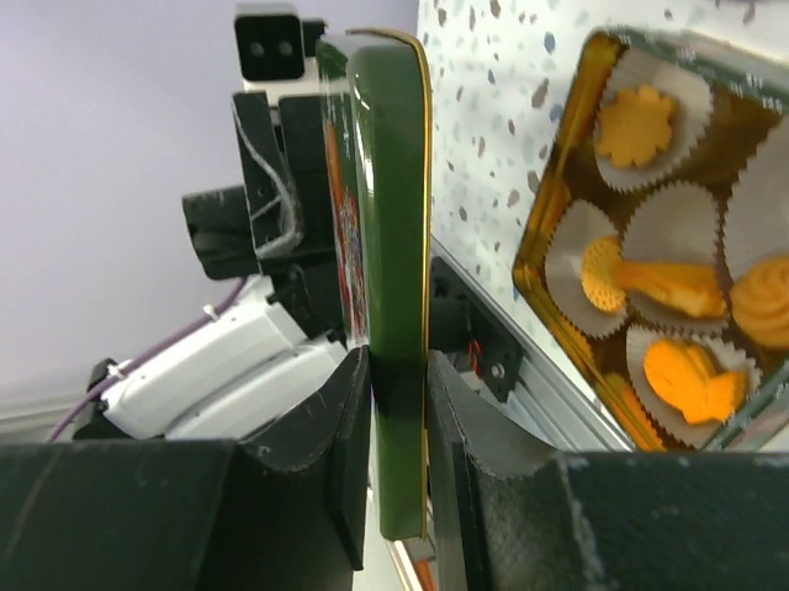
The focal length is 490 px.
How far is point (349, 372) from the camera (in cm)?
11.7
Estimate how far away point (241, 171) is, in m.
0.640
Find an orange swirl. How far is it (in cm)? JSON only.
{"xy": [760, 294], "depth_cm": 20.4}
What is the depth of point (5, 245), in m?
0.581
